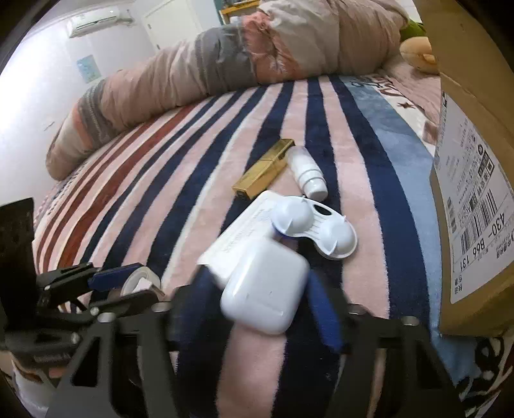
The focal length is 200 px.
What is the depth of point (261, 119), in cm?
29.5
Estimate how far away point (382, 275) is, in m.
0.106
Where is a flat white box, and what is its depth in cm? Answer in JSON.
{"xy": [238, 231], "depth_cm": 13.9}
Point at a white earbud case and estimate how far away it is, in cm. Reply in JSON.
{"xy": [263, 286], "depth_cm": 10.1}
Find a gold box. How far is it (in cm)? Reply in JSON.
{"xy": [267, 167], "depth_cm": 18.4}
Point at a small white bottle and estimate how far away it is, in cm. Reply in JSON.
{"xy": [308, 174], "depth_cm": 15.6}
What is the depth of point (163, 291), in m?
0.138
